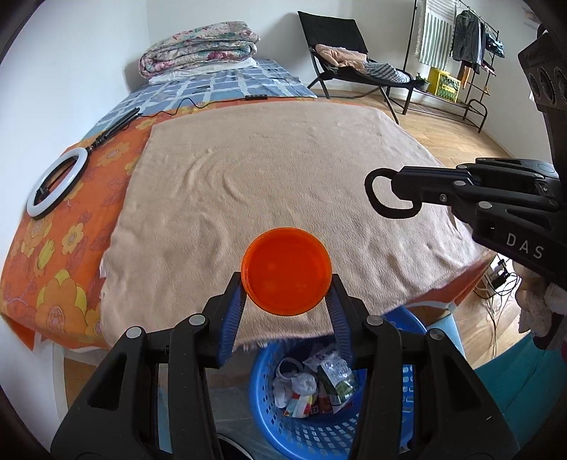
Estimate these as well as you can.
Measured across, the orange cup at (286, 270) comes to 4.6 centimeters.
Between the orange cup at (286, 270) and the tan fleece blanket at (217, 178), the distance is 25.0 centimeters.
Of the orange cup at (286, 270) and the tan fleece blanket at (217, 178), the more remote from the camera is the tan fleece blanket.
